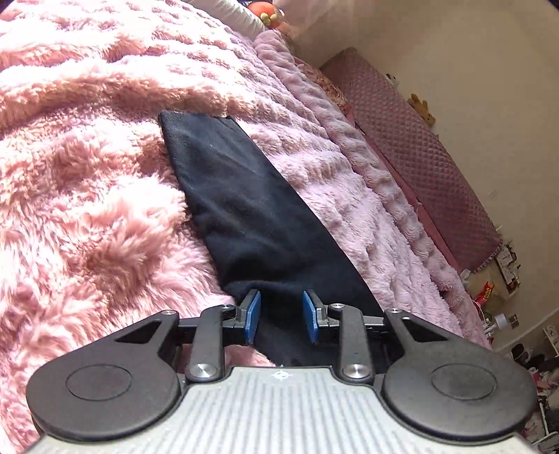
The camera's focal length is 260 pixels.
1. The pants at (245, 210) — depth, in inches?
7.8 in
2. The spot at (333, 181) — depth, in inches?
18.3 in
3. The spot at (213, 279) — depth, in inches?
6.2 in
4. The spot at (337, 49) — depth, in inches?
69.3 in
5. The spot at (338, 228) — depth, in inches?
12.1 in
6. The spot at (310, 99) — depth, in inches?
31.3 in
